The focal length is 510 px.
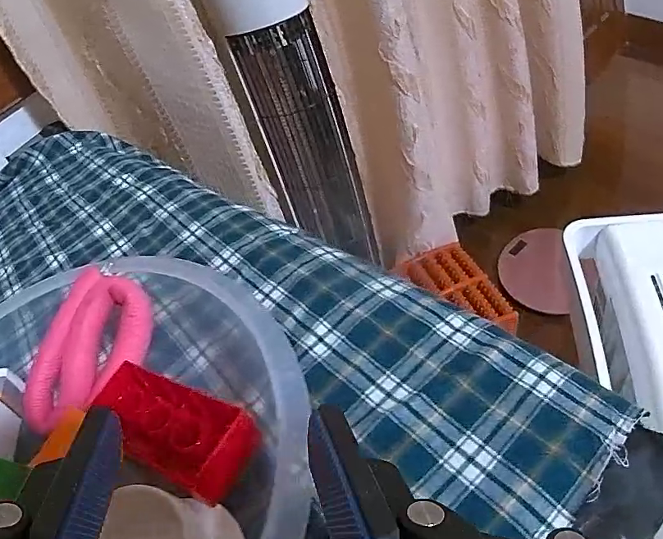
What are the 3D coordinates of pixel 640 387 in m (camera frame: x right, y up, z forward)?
(0.219, -0.076, 0.297)

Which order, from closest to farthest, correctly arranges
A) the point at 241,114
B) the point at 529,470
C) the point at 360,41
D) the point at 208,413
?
the point at 529,470 → the point at 208,413 → the point at 241,114 → the point at 360,41

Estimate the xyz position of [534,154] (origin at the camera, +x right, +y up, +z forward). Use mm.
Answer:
(515, 280, 1169)

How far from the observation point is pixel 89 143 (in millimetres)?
461

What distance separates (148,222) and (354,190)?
18.66 inches

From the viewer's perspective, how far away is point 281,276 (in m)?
0.23

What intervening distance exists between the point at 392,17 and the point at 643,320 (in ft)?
1.92

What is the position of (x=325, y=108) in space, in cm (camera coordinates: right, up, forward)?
(-0.2, 20.8, 63.8)

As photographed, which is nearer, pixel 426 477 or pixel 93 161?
pixel 426 477

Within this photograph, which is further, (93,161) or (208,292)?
(93,161)

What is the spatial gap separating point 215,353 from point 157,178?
0.601ft

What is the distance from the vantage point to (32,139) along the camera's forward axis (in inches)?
21.36

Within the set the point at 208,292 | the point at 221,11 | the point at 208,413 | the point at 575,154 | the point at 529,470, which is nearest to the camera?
the point at 529,470

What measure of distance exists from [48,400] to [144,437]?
6.0cm

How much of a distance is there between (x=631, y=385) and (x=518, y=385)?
0.22 meters

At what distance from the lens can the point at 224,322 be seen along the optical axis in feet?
0.62

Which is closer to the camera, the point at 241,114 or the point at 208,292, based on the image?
the point at 208,292

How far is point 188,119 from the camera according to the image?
54.2 cm

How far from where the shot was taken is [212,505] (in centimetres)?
14.4

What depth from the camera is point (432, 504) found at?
0.267ft

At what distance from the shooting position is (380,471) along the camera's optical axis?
9.0cm

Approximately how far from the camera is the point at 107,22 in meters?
0.46

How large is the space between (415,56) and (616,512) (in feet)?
2.55
